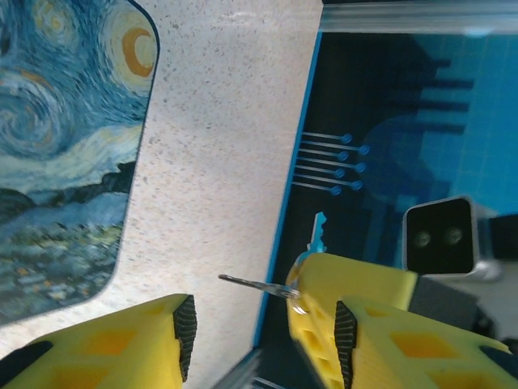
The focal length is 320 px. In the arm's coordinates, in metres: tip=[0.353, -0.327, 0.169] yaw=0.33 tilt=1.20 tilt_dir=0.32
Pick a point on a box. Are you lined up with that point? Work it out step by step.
Box: pixel (65, 146)
Where the gripper would land if lowered vertically: (65, 247)
Error right in the image ≈ 0.012 m
Error up in the image ≈ 0.037 m
Image right, in the arm's axes = (cos(yaw), sin(yaw)) = (cos(0.33), sin(0.33)) = (0.946, 0.324)
Image up, in the arm's axes = (-sin(yaw), cos(yaw)) = (-0.324, 0.946)
Move = error right * image right + error up * image up = 0.012 * (0.946, 0.324) + 0.037 * (-0.324, 0.946) = (-0.001, 0.039) m
Target = tip + move = (0.353, -0.327) + (-0.001, 0.039) = (0.352, -0.288) m
Distance to move = sqrt((-0.001)^2 + 0.039^2) = 0.039 m
Lined up (within 0.02 m)? 0.039 >= 0.02, so no
